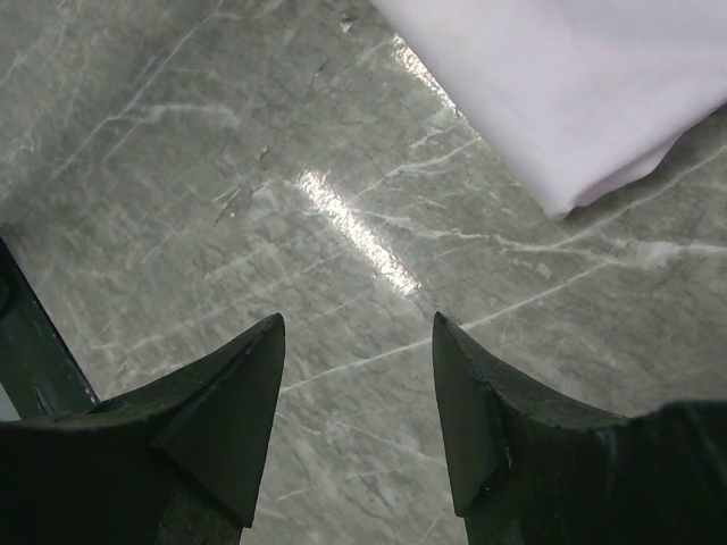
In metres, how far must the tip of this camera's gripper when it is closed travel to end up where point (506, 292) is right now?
0.139

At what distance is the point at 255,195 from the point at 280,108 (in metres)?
0.066

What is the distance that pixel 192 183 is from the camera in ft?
1.194

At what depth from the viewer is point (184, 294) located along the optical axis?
0.377 m

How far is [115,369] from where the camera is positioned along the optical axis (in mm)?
426

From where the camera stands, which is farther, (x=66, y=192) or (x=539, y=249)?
(x=66, y=192)

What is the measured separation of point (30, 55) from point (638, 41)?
0.549m

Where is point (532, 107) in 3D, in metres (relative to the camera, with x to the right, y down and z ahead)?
(0.076, -0.077, 0.210)

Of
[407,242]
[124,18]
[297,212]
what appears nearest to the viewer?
[407,242]

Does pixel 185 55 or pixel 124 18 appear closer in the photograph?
pixel 185 55

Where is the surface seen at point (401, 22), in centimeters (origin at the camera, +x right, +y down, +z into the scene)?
(1.6, -13.7, 24.5)

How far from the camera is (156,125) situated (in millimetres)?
379

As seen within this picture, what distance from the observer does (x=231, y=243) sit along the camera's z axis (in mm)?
350

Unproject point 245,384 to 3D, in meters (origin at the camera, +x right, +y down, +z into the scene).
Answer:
(-0.029, 0.026, 0.103)

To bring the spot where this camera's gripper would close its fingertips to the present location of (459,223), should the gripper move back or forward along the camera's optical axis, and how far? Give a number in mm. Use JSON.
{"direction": "forward", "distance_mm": 120}

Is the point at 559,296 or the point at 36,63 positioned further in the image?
the point at 36,63

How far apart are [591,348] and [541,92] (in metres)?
0.136

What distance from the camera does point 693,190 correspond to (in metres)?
0.217

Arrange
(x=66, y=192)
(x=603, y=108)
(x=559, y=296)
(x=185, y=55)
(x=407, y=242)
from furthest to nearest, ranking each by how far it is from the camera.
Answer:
(x=66, y=192), (x=185, y=55), (x=407, y=242), (x=559, y=296), (x=603, y=108)

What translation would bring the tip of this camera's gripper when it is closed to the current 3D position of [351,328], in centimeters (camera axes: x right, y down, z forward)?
(-0.9, 2.2, 15.8)

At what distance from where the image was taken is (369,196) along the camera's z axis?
0.966ft

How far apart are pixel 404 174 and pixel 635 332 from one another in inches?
6.22

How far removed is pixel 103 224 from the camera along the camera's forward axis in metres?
0.418

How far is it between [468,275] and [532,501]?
0.696 feet

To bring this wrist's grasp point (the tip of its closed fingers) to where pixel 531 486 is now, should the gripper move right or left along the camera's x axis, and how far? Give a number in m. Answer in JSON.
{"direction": "right", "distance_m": 0.025}

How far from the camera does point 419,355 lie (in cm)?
28.6

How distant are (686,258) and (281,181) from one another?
0.830ft
